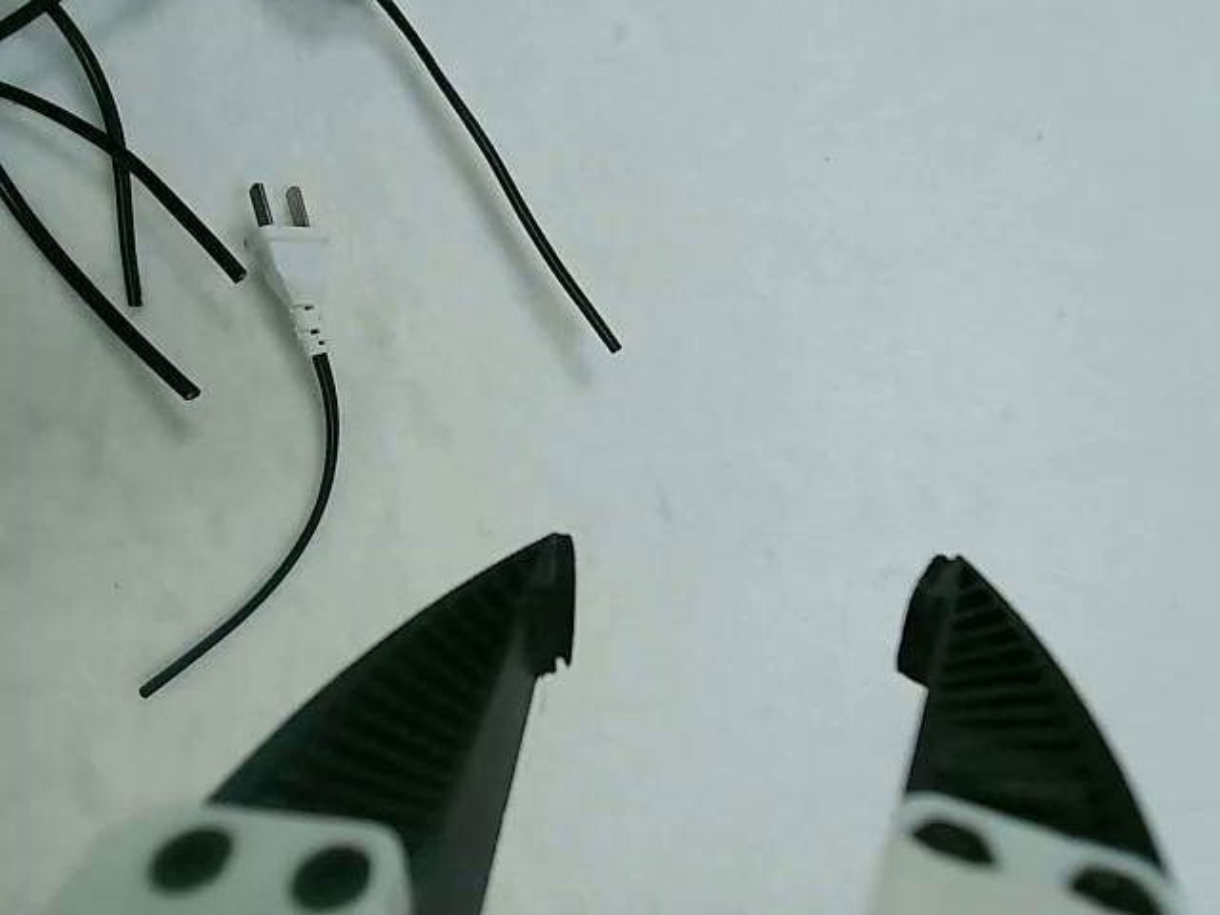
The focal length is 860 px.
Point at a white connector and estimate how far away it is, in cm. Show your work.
Location: (290, 252)
Endpoints: (267, 281), (327, 247)
Span in the image = sqrt((327 - 267)^2 + (281 - 247)^2) = 69 px
Physical span ≈ 2.1 cm
Distance = focal length * physical span / span in the image = 860 * 2.1 / 69 = 26.2 cm
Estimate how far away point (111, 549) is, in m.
0.272
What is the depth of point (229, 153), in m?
0.276
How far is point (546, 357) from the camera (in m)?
0.291
